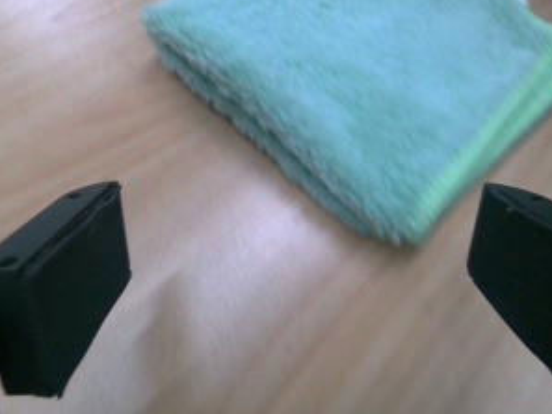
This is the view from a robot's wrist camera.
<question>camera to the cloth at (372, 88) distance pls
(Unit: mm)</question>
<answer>158</answer>
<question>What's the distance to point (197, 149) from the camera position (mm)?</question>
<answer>150</answer>
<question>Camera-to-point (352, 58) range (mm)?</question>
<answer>163</answer>
